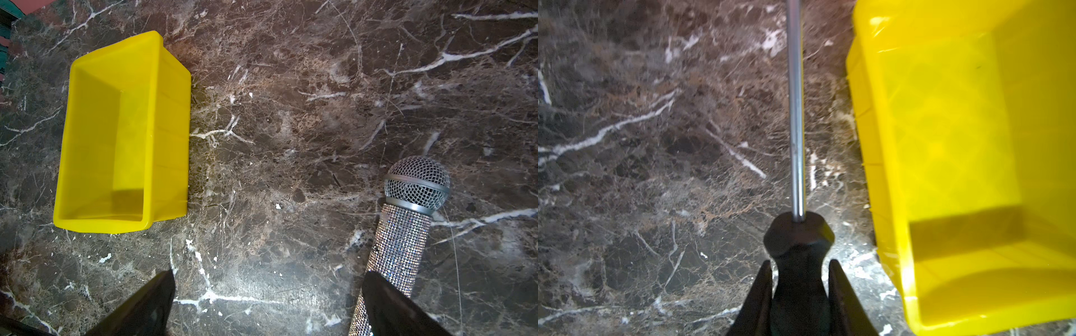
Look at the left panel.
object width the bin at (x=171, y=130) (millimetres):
174
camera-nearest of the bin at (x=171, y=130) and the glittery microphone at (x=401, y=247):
glittery microphone
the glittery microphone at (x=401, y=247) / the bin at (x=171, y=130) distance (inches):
11.2
